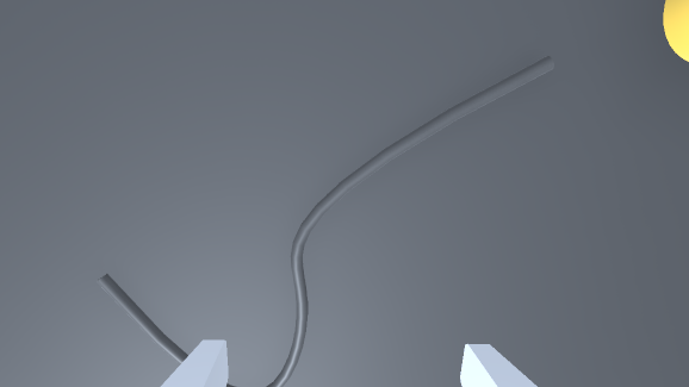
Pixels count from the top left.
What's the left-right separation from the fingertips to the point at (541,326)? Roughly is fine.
Just about 0.11 meters right.
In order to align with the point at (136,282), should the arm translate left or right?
Looks like left.
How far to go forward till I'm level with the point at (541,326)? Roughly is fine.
About 0.07 meters, forward only.
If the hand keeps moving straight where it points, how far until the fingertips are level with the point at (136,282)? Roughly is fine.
About 0.07 meters, forward only.
